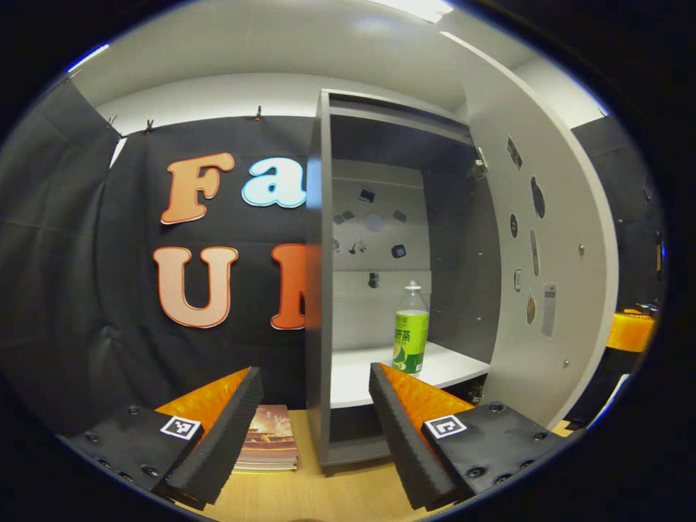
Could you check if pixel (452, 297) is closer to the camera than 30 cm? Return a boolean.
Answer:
False
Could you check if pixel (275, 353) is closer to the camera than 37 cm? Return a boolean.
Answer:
False
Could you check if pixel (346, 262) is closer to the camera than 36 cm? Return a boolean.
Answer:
False
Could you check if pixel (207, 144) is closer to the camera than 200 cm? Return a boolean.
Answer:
True
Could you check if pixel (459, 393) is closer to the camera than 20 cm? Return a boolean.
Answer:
False
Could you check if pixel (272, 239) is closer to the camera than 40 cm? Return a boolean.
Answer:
False
